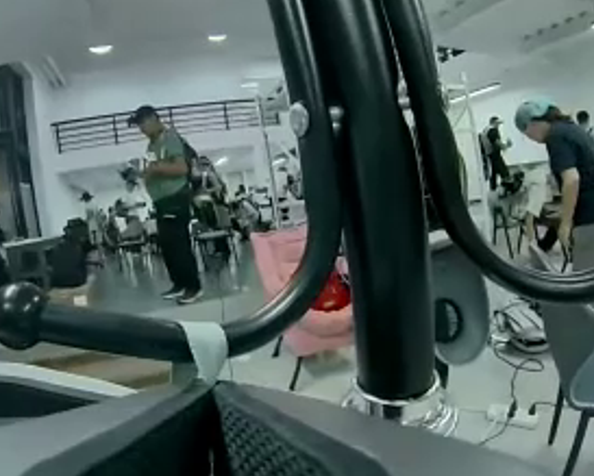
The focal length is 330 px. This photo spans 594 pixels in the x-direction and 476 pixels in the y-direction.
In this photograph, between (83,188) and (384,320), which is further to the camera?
(83,188)

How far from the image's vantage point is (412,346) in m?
0.129

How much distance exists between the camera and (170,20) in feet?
7.579

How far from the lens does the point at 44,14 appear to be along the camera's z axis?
1.722 meters

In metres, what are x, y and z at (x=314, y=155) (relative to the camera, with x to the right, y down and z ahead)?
(0.007, -0.029, 0.114)

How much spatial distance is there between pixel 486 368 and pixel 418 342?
212.8 cm

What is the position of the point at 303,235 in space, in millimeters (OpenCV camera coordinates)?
(46, -14, 2244)

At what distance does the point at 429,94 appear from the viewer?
0.111 m

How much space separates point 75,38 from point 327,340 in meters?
2.998

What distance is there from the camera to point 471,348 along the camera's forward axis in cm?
118.4

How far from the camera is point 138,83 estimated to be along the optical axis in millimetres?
3652

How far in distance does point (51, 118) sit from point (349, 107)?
15.260ft

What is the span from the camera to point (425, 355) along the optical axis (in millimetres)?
132

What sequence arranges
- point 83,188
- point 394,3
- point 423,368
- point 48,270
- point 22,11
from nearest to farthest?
point 394,3, point 423,368, point 22,11, point 48,270, point 83,188

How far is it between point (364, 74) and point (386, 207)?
4.7 cm

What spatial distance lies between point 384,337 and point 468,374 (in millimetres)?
2066

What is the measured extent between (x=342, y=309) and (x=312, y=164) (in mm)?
1750

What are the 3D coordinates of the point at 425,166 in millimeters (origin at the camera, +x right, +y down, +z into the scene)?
(47, -25, 118)

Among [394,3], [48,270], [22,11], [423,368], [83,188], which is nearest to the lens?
[394,3]

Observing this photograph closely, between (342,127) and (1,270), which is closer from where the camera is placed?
(342,127)

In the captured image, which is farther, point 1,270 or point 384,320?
point 1,270

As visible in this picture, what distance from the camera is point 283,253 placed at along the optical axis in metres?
2.169

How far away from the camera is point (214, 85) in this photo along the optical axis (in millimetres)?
3997
